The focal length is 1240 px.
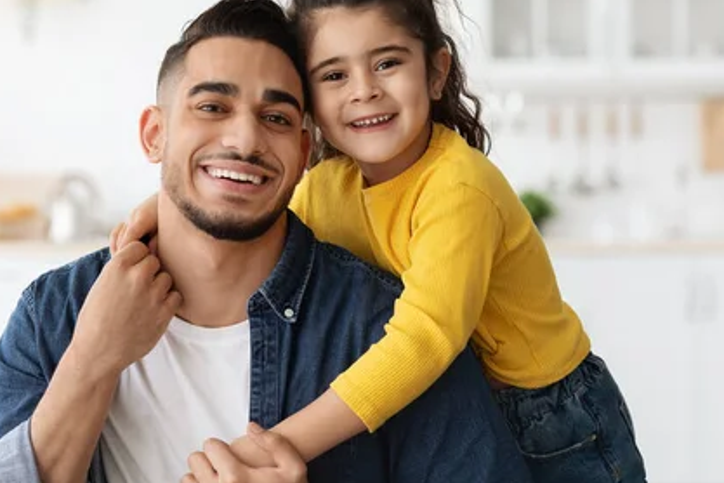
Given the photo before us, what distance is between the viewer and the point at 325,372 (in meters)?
1.53

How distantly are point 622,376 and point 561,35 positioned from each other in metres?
1.36

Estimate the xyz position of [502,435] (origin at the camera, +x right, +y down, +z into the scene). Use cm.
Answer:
(17, 23, 149)

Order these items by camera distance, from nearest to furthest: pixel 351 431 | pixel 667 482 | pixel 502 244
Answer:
pixel 351 431, pixel 502 244, pixel 667 482

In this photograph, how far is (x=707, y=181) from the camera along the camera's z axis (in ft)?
17.5

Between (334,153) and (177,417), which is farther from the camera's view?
(334,153)

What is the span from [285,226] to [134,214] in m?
0.21

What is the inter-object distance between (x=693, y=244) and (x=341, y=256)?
3267mm

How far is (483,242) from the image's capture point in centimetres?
169

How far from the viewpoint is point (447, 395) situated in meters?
1.51

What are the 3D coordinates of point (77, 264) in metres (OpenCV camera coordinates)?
(-0.37, 0.03, 1.60)

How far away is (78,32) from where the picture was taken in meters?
5.29

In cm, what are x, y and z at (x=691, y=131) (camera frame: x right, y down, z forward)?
(140, -47, 534)

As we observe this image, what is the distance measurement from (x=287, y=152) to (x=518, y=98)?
379 cm

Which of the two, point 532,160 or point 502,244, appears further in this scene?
point 532,160

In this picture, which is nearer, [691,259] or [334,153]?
[334,153]

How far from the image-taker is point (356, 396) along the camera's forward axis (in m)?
1.42

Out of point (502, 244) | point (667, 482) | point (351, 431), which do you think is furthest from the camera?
point (667, 482)

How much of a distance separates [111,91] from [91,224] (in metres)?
0.65

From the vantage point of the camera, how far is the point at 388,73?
182cm

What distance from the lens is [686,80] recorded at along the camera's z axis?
4.96m

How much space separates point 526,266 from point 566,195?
356 centimetres

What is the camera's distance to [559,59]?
16.2 feet
